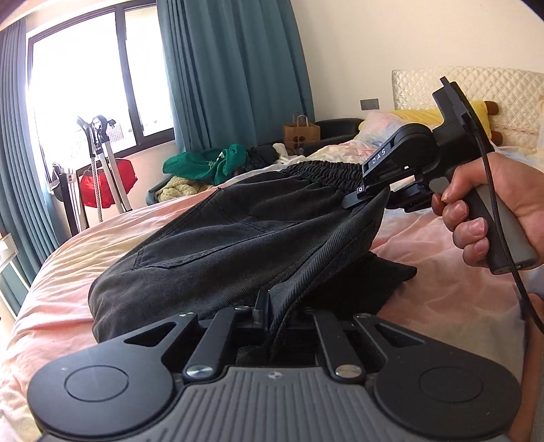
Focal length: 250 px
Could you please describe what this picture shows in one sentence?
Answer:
A black gripper holds up part of a dark garment lying on a bed with a pale pink sheet, while a hand grips a black device at the right and more clothes lie near a curtained window behind.
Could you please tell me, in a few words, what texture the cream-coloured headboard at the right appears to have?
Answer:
A quilted, padded texture.
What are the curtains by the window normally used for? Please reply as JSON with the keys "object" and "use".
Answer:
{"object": "curtains", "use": "blocking light and giving privacy at a window"}
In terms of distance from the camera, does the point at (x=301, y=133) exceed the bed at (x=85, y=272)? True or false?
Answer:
true
